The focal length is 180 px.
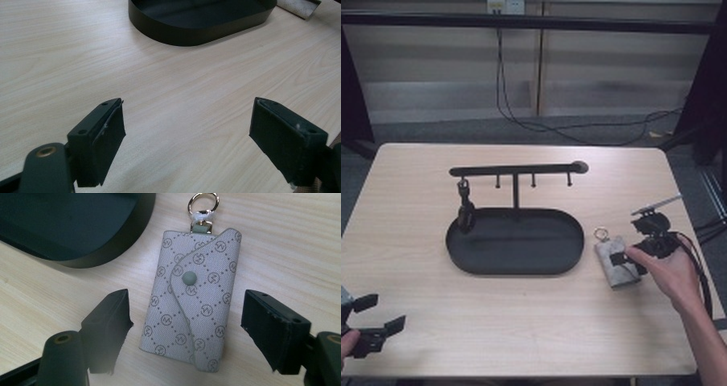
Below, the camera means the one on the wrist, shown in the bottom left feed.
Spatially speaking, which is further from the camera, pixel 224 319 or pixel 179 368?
pixel 179 368

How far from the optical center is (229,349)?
0.472ft

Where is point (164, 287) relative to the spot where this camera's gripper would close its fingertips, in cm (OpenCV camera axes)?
(-1.3, -0.8, 2.5)

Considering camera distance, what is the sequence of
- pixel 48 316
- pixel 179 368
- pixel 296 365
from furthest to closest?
pixel 48 316, pixel 179 368, pixel 296 365

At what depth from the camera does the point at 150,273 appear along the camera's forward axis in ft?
0.54

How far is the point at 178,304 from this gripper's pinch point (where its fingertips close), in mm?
21

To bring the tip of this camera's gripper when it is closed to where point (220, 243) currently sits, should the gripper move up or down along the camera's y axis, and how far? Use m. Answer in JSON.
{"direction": "up", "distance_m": 0.041}

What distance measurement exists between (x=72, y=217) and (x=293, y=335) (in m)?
0.21

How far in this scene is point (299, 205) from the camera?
0.15m

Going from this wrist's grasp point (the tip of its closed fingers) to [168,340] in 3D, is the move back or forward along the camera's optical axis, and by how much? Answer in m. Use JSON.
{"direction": "forward", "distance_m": 0.021}

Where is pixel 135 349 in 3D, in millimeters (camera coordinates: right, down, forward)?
(-31, 54, 158)

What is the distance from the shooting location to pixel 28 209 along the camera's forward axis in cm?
19.8

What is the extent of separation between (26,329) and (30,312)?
0.70 inches

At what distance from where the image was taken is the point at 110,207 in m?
0.18

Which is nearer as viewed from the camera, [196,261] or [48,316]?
[196,261]

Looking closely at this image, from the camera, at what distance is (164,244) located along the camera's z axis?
0.473 ft

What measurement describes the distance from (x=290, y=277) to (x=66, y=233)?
0.22 metres

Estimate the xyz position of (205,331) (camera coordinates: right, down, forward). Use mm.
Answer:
(25, 30, 123)

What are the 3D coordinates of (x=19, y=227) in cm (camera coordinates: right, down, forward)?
(-17.1, -7.1, 19.7)

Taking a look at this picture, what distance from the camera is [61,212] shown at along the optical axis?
0.19 metres

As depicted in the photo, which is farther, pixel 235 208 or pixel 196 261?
pixel 235 208

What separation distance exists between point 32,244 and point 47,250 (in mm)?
22

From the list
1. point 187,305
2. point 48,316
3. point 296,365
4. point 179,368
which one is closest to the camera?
point 296,365

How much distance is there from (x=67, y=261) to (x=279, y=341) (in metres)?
0.16

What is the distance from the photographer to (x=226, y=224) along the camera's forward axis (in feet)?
0.51

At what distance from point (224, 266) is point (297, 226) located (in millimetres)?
77

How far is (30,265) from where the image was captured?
189mm
